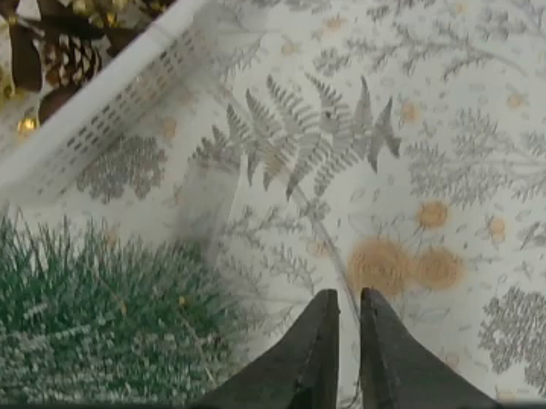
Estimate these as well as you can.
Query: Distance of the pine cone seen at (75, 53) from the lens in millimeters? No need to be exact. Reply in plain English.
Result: Approximately 451 mm.
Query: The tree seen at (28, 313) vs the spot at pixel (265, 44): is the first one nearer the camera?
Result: yes
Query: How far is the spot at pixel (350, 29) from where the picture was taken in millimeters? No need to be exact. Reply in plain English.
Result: 468 mm, roughly.
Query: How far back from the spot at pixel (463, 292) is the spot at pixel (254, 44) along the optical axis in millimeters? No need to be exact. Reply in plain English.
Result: 89 mm farther.
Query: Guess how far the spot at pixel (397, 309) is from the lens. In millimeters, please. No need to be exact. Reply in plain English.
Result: Roughly 397 mm from the viewpoint.
